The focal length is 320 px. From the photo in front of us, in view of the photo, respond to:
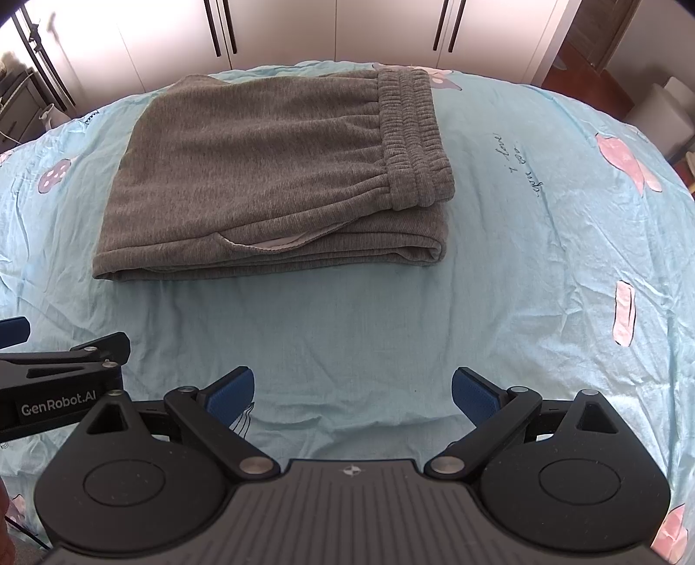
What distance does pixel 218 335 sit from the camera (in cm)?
23.7

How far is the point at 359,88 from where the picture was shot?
0.831 ft

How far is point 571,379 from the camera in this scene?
23.6 centimetres

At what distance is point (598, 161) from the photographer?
14.95 inches

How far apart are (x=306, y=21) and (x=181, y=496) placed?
1409 mm

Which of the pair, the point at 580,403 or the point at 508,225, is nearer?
the point at 580,403

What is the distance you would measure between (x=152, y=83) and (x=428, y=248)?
1.55 meters

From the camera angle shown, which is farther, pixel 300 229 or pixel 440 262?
pixel 440 262

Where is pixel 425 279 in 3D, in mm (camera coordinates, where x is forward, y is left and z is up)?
(262, -60, 14)

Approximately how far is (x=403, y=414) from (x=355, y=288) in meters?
0.10

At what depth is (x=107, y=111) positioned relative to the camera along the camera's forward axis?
43.4cm

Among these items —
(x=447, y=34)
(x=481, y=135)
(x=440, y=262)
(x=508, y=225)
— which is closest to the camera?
(x=440, y=262)

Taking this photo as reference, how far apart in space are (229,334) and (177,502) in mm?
207

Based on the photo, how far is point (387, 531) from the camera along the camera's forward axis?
4.0cm

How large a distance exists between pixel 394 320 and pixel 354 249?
63 mm

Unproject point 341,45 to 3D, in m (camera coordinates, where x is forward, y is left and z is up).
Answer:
(1.033, 0.046, 1.027)

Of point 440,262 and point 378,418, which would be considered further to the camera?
point 440,262

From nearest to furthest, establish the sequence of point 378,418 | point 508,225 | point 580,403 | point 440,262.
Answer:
point 580,403 → point 378,418 → point 440,262 → point 508,225

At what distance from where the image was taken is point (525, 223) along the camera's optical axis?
0.32m

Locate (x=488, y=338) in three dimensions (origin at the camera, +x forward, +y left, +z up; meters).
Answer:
(0.250, -0.113, -0.034)

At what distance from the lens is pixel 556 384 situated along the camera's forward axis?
0.768 ft

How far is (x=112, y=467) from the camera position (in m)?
0.04

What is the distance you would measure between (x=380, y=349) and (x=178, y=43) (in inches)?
57.41
